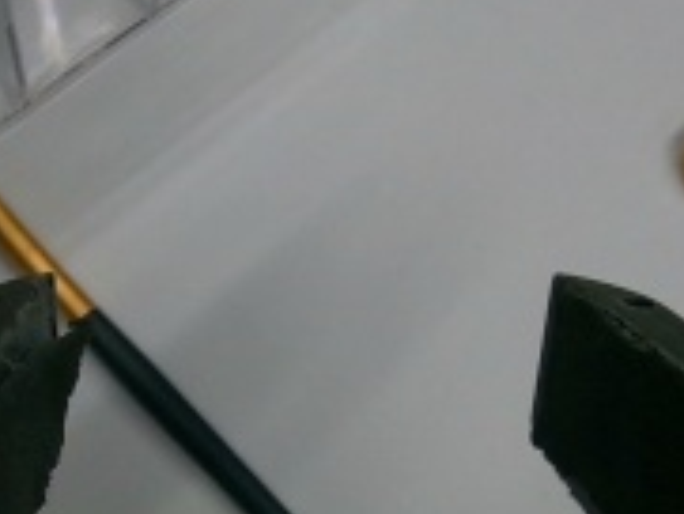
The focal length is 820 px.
**Question:** The spot at column 493, row 100: less than 4 inches from camera?
(A) No (B) Yes
**Answer:** A

**Question:** Compute the depth of the spot at column 262, row 398 in camera coordinates.
(A) 7.1 inches (B) 12.2 inches (C) 4.2 inches
**Answer:** A

**Question:** Which one is deeper in the image, the spot at column 546, row 141 or the spot at column 292, row 512?
(A) the spot at column 546, row 141 (B) the spot at column 292, row 512
**Answer:** A

**Question:** What distance separates the spot at column 595, row 168 from the spot at column 493, row 100?
(A) 1.2 inches (B) 0.8 inches (C) 0.4 inches (D) 0.6 inches
**Answer:** A

**Question:** So how far is the spot at column 262, row 398 from the spot at column 546, row 141?
(A) 7.1 inches (B) 2.3 inches (C) 4.0 inches
**Answer:** C

**Question:** Find the distance between the spot at column 595, row 168 and the camera.
(A) 2.1 inches (B) 8.8 inches (C) 4.3 inches (D) 17.8 inches
**Answer:** B

**Question:** what is distance of the spot at column 32, row 85 to the camera
(A) 10.5 inches (B) 7.4 inches
**Answer:** B

